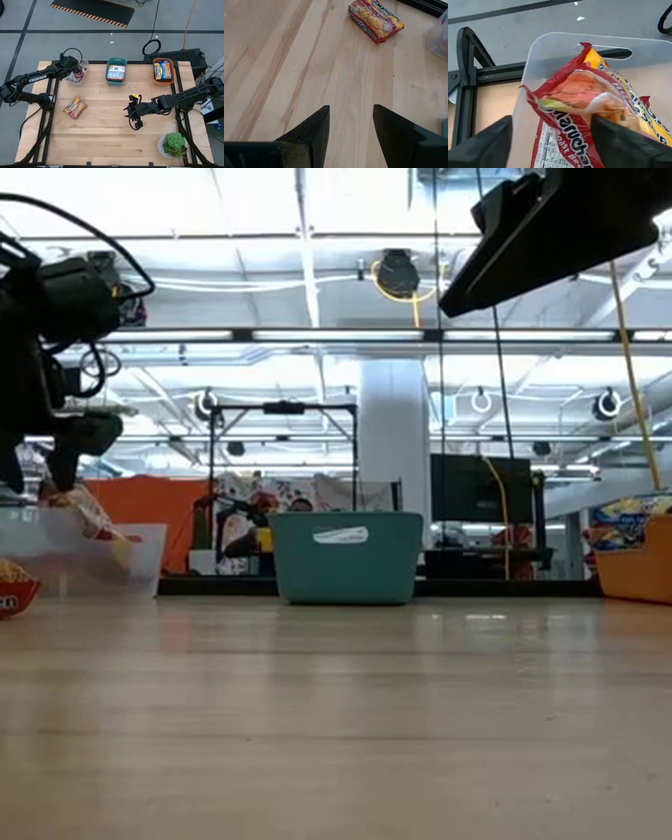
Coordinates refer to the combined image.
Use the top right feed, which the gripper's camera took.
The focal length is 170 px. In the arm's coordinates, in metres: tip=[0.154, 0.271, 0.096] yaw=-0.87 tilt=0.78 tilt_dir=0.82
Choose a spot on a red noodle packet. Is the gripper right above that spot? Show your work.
Red noodle packet: at (578, 120)
Going straight down, the gripper lands at: (553, 127)
Offset right in the picture ≈ 0.016 m
Offset up in the picture ≈ 0.003 m
Picture right, in the arm's axes = (cos(yaw), sin(yaw)) = (cos(-0.87), sin(-0.87)) = (0.645, -0.764)
Picture up, in the arm's axes = (-sin(yaw), cos(yaw)) = (0.764, 0.645)
Move = offset right × picture right + offset up × picture up = 0.016 × (0.645, -0.764) + 0.003 × (0.764, 0.645) = (0.013, -0.010) m
New position = tip + move = (0.154, 0.271) + (0.013, -0.010) = (0.167, 0.261) m
Length of the move = √(0.013² + (-0.010)²) = 0.016 m
Lined up (within 0.02 m)? 0.016 < 0.02, so yes
